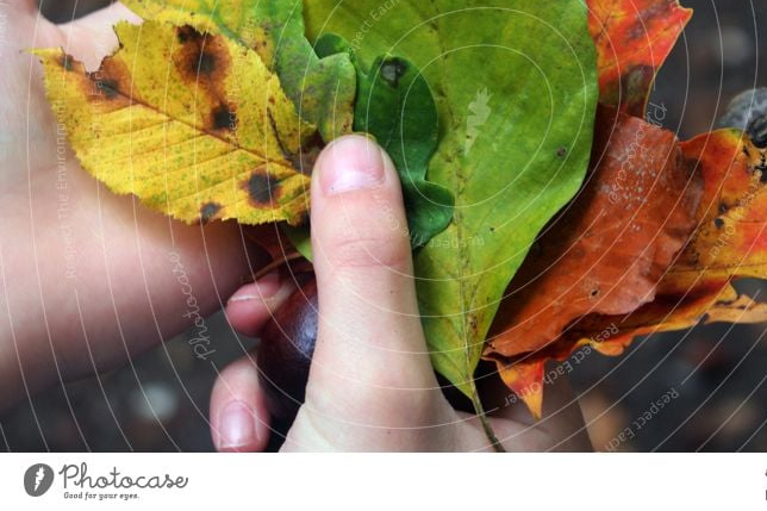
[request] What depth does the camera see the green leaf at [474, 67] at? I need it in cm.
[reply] The depth is 25.5 centimetres.
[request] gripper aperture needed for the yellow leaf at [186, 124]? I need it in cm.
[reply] I'd say 3.4 centimetres.
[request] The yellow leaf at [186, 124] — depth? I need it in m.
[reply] The depth is 0.253 metres.
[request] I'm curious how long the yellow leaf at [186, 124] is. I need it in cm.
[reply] close to 5.5 centimetres
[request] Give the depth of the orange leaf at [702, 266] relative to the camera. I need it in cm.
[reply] Estimated at 26.0 centimetres.
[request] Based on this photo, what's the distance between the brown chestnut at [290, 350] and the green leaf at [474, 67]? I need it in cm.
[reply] approx 6.6 centimetres
